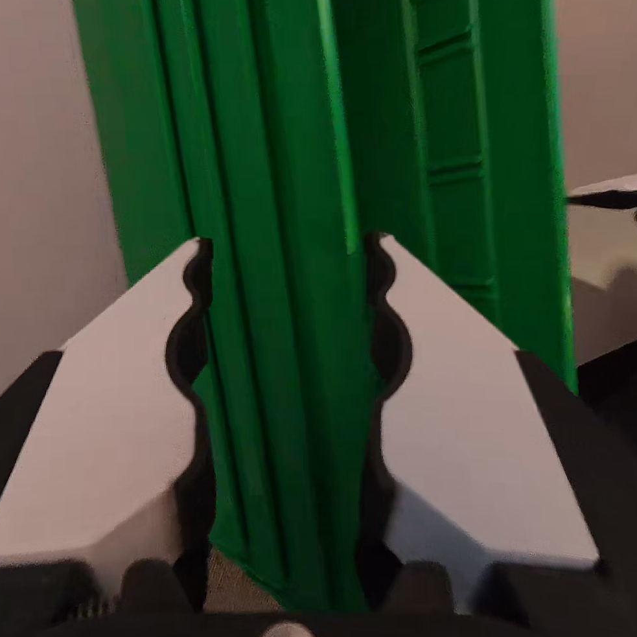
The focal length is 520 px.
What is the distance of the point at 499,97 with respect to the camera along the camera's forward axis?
0.184 meters

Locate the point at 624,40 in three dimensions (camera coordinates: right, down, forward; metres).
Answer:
(0.226, -0.208, 0.390)

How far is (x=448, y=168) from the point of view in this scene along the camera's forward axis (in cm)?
20.5

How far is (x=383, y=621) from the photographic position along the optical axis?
0.054 metres

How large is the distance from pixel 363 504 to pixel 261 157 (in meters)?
0.099

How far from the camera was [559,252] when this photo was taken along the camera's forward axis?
0.185 m

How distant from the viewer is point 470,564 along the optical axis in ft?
0.216

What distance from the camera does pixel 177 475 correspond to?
0.071 meters

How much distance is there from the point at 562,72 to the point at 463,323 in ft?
1.174

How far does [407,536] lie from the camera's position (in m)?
0.073

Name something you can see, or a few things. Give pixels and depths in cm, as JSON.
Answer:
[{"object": "nested green bins", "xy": [315, 89], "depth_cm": 12.3}]

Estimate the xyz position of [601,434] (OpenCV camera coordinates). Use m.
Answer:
(0.041, 0.017, 0.080)

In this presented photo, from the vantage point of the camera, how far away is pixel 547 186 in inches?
7.14
